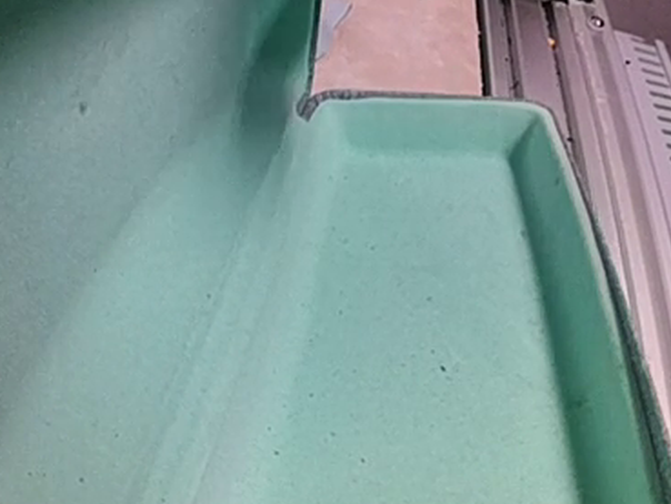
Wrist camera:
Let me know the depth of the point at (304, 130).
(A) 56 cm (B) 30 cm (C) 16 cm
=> C
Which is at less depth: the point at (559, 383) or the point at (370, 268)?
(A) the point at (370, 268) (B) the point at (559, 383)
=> B
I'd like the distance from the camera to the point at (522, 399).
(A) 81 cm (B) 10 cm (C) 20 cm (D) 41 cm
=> B
